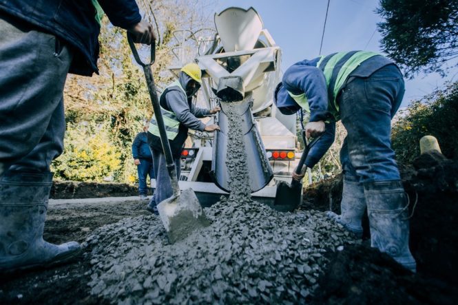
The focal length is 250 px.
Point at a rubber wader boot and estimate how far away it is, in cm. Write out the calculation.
Location: (389, 220)
Edge pixels: (379, 181), (407, 268)
Size in pixels = sqrt((407 - 379)^2 + (268 - 181)^2) = 91 px
Real size ≈ 38.0 cm
Depth = focal length * real size / size in pixels = 250 * 38.0 / 91 = 104.4 cm
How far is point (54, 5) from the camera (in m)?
0.899
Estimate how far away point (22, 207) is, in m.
0.988
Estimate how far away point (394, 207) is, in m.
1.032
